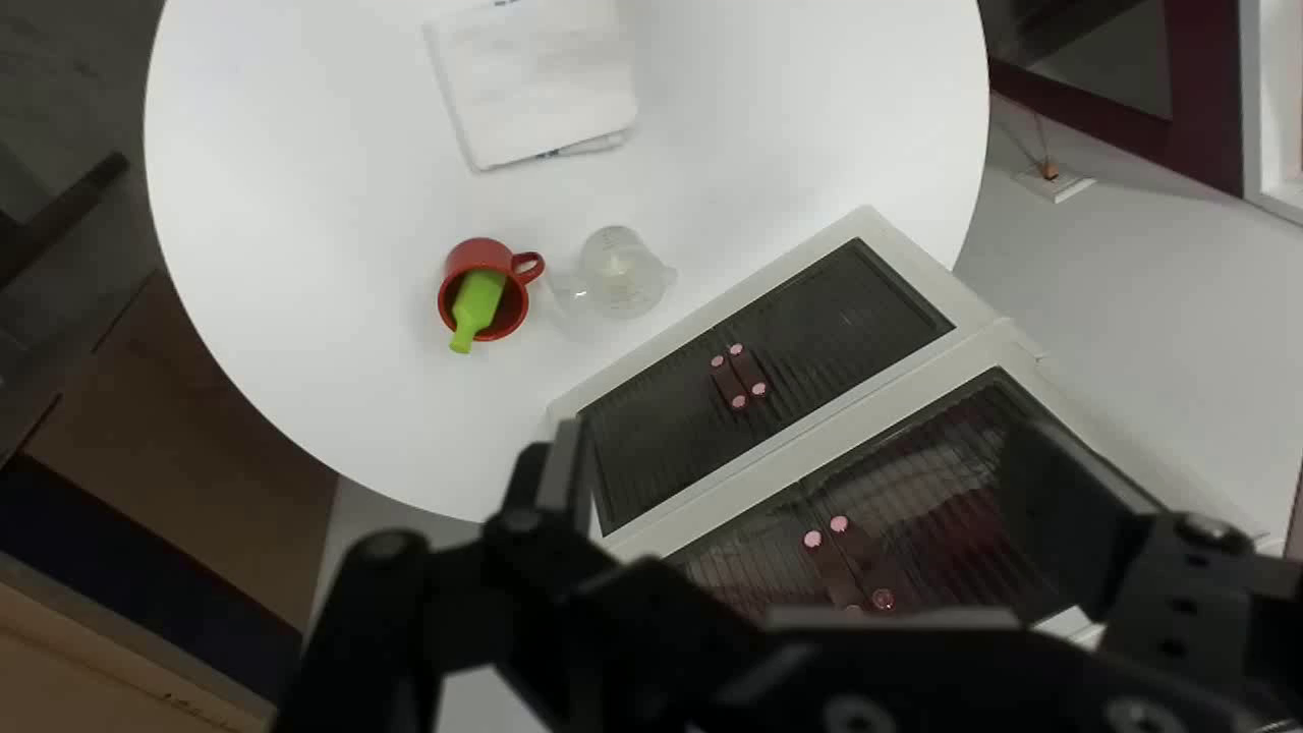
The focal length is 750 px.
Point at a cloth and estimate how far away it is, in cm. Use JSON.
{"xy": [534, 80], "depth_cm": 73.1}
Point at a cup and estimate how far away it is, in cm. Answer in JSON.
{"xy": [620, 272], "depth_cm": 83.6}
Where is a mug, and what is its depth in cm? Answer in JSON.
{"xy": [477, 251], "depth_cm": 79.8}
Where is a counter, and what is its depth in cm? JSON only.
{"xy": [306, 152], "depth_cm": 73.1}
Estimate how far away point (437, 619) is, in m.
0.11
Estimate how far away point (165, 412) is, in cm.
134.5
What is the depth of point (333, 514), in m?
1.62
